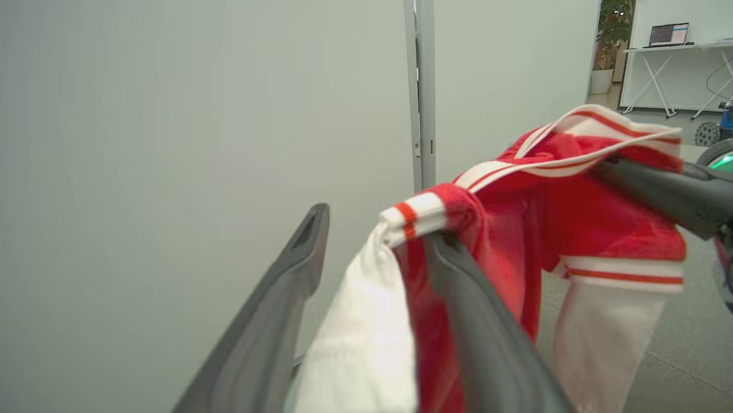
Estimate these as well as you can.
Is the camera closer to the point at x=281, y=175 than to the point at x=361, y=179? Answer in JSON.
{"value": true}
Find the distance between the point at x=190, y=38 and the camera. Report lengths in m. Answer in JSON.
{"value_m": 0.385}
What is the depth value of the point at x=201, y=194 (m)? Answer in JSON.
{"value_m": 0.460}
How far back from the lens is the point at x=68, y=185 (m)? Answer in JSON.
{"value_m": 0.359}
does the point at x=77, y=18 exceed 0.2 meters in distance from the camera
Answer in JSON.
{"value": true}
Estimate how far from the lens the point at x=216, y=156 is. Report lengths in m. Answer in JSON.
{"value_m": 0.457}
